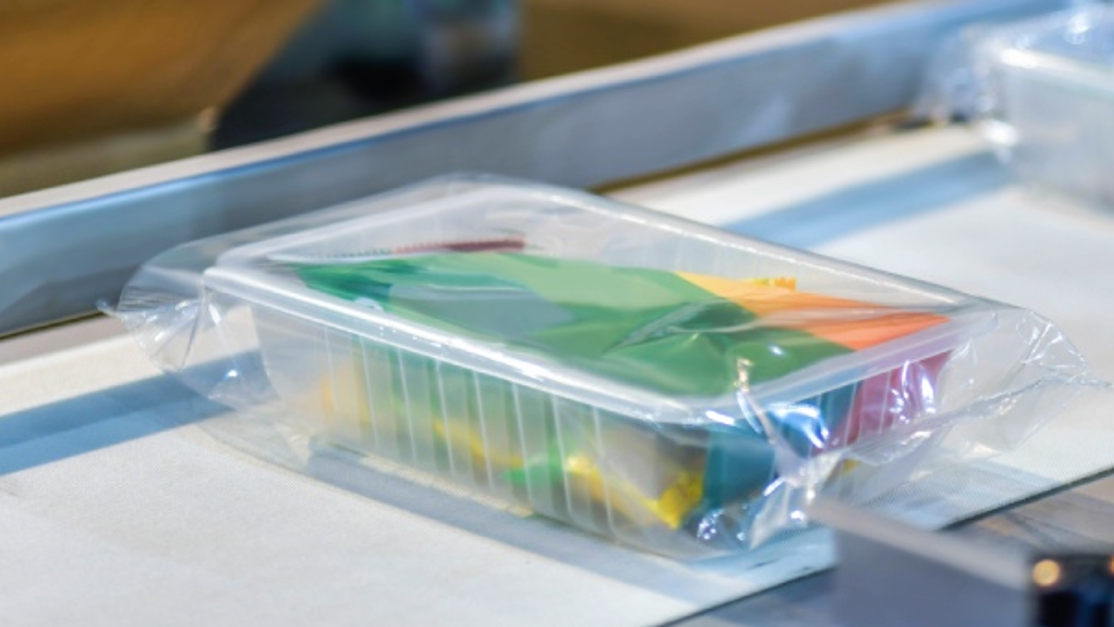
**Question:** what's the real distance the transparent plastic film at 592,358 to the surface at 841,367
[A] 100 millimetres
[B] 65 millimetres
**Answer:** B

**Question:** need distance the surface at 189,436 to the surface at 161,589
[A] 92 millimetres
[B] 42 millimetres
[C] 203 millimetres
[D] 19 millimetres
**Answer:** A

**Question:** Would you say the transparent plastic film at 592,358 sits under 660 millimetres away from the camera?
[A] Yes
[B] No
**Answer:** B

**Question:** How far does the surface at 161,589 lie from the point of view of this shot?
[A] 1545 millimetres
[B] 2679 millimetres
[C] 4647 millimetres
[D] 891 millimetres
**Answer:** D

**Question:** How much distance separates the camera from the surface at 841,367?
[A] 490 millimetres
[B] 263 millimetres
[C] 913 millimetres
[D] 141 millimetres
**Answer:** C

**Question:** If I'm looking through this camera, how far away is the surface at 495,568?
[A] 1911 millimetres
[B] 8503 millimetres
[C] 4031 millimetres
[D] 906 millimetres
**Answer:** D

